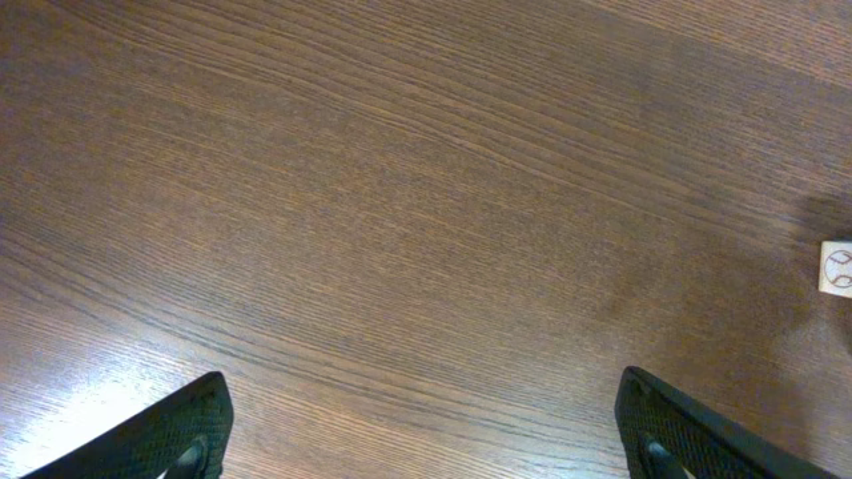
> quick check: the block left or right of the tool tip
right
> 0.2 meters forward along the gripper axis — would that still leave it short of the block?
No
